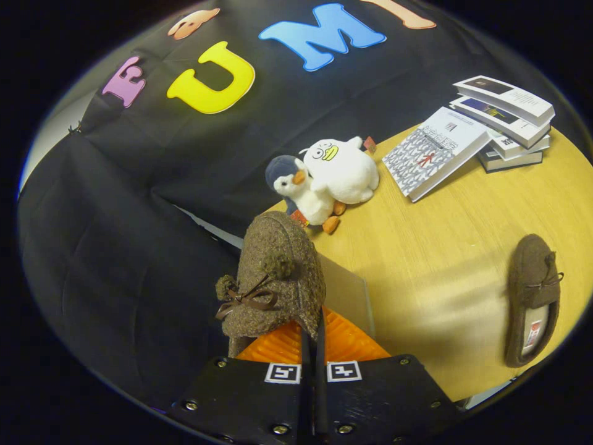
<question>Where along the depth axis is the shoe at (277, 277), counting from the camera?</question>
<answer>12.7 centimeters.</answer>
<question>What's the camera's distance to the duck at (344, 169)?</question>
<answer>41.9 centimeters.</answer>
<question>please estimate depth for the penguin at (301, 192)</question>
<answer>45.5 centimeters.</answer>
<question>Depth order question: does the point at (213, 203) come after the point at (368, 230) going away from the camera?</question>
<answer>Yep.</answer>
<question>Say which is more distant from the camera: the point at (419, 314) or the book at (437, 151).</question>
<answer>The book at (437, 151).</answer>
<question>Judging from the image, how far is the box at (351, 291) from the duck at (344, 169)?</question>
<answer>28.6 centimeters.</answer>
